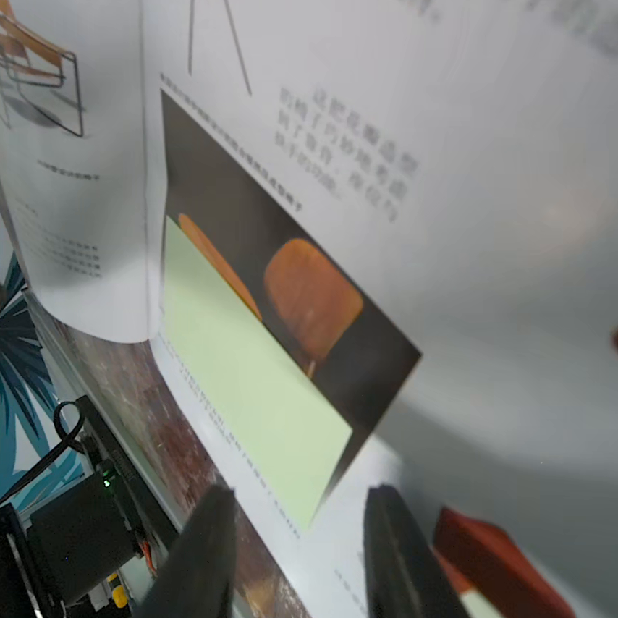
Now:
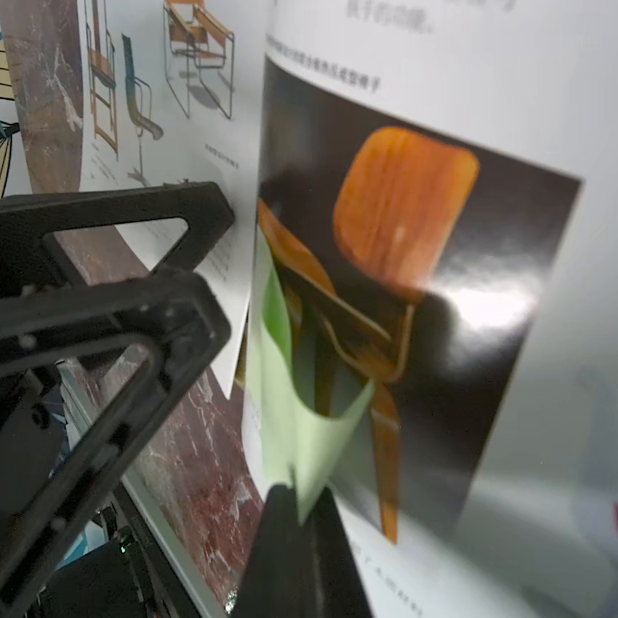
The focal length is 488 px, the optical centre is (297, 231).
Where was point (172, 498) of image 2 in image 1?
[150, 444]
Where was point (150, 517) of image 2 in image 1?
[131, 451]
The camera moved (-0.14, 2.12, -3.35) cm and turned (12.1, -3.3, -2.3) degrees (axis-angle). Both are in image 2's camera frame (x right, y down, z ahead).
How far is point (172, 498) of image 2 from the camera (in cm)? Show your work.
Match in image 1: (150, 444)
Lens distortion: small, but non-square pixels can throw off triangulation
Depth by eye ≈ 29.7 cm
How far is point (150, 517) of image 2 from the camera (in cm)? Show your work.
Match in image 1: (131, 451)
Lens distortion: small, but non-square pixels can throw off triangulation
Depth by eye ≈ 34.5 cm
